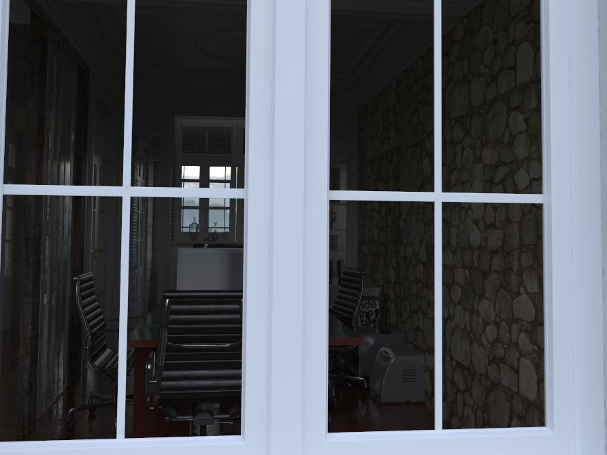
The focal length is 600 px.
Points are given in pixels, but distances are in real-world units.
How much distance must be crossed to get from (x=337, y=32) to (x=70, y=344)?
3.47m

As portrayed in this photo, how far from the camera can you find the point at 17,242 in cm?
809

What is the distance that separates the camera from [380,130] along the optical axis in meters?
6.17

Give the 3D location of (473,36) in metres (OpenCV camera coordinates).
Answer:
(1.09, -1.23, 3.86)

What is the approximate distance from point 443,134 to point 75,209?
3.13 meters

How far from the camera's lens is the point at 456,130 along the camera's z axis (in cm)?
414

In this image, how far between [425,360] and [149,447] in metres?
3.69

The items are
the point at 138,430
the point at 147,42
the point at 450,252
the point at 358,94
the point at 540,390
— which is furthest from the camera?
the point at 358,94

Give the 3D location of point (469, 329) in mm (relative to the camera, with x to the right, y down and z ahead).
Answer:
(1069, 654, 3926)

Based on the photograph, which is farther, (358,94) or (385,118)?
(358,94)

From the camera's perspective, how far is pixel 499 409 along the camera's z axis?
3.51 m

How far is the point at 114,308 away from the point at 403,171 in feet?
11.8

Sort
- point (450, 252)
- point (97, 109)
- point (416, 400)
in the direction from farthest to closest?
point (97, 109) > point (416, 400) > point (450, 252)

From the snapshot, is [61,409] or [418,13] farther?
[61,409]

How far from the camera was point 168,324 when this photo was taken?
3.03m

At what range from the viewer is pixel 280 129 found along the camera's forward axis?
54.0 inches

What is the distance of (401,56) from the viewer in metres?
5.26

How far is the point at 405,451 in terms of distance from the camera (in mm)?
1420

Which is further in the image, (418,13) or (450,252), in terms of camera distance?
(450,252)

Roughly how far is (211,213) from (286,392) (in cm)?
602

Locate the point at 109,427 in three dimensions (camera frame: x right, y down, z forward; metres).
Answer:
(-1.30, 1.34, 4.08)

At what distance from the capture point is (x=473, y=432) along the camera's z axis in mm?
1454

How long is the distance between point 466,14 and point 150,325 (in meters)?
2.89
